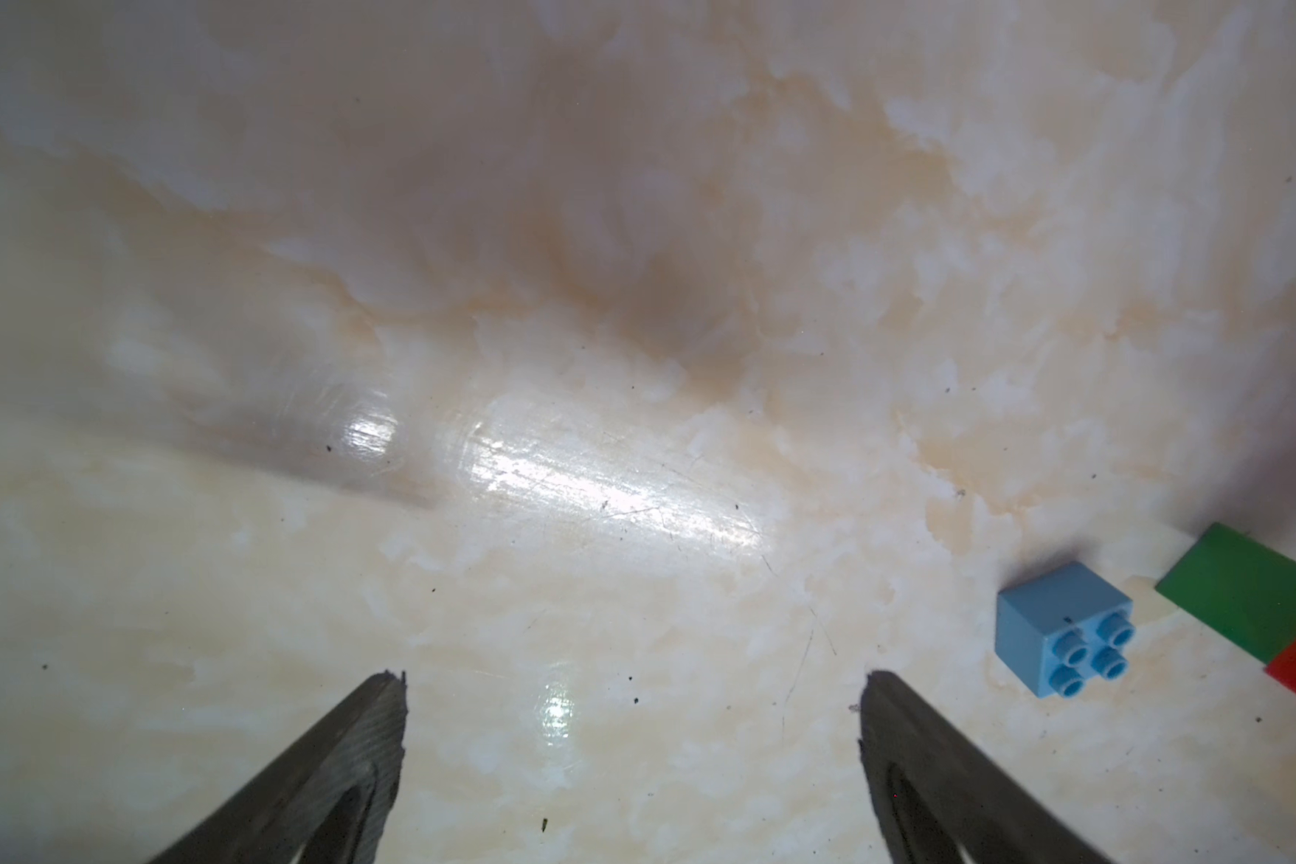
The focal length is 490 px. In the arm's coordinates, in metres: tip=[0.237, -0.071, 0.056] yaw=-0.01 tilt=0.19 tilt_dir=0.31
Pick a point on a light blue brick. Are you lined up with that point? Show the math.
Light blue brick: pixel (1061, 636)
Going straight down, the gripper lands at: (594, 552)
Gap right in the picture ~ 0.150 m
Gap up in the picture ~ -0.039 m
Picture right, in the arm's axes = (cos(yaw), sin(yaw)) = (cos(-0.01), sin(-0.01)) = (1.000, -0.010)
Picture up, in the arm's axes = (-sin(yaw), cos(yaw)) = (0.010, 1.000)
Move = gap right * picture right + gap up * picture up = 0.150 * (1.000, -0.010) + (-0.039) * (0.010, 1.000) = (0.150, -0.041) m
Goal = tip + move = (0.237, -0.071) + (0.150, -0.041) = (0.387, -0.112) m
Distance to move = sqrt(0.150**2 + (-0.041)**2) = 0.156 m
Lined up (within 0.02 m)? 0.156 >= 0.02, so no
